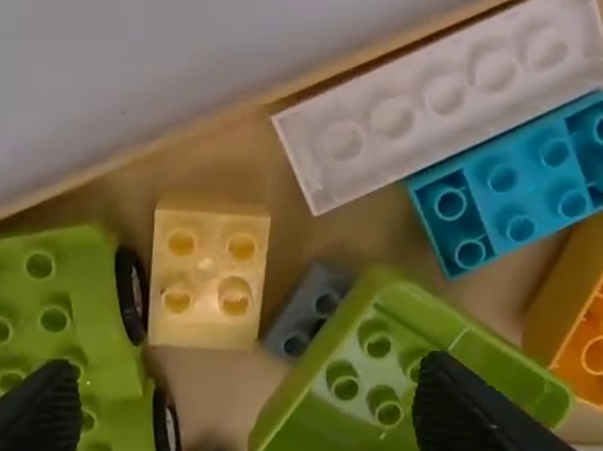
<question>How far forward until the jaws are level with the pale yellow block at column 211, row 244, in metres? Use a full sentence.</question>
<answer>Along the gripper's pointing direction, the pale yellow block at column 211, row 244 lies ahead of the fingertips by 0.066 metres.</answer>
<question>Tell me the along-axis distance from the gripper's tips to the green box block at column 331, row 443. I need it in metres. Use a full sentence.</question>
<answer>Projected onto the approach axis, the distance from the fingertips to the green box block at column 331, row 443 comes to 0.040 metres.</answer>
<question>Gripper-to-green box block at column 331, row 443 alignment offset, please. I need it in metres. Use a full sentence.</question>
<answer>For the TCP to aim directly at the green box block at column 331, row 443, the required in-plane correction is 0.023 metres to the right and 0.063 metres down.</answer>
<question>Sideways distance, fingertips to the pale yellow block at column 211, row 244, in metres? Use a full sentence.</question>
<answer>I need to move sideways to line up with the pale yellow block at column 211, row 244, and the move is 0.011 metres to the left.</answer>
